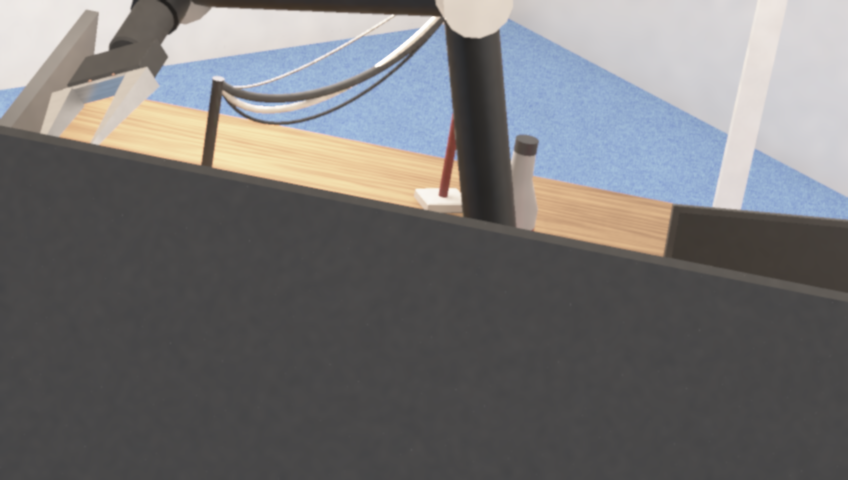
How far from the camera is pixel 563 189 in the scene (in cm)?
390.1

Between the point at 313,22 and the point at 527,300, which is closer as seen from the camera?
the point at 527,300

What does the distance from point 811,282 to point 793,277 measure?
0.025 m

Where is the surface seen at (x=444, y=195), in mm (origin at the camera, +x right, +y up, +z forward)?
(28, 62, 3765)

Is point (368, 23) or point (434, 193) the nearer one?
point (434, 193)

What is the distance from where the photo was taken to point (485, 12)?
2.927 meters

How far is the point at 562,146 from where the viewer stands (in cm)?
578.0

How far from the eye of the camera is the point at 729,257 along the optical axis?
3389mm

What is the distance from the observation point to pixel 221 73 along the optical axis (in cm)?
585.4

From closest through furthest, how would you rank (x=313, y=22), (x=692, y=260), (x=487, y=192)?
(x=487, y=192), (x=692, y=260), (x=313, y=22)

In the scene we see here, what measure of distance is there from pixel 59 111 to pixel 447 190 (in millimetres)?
881

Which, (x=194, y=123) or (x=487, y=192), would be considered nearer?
(x=487, y=192)

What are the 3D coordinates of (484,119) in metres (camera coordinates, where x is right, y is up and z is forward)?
(0.067, 0.133, 2.997)

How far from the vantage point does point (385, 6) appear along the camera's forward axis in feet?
9.809

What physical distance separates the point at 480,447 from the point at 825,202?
3216 millimetres

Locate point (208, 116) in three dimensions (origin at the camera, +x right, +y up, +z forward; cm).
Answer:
(-28.5, 16.3, 358.6)

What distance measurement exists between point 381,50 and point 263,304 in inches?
141.04

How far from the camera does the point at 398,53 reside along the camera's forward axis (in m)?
3.643

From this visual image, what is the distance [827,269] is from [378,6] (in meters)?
0.759

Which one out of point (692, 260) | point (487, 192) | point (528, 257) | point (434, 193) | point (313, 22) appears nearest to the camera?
point (528, 257)

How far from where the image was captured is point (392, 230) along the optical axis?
2544mm

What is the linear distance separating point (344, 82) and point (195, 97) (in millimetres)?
2106

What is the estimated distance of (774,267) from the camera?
3403mm
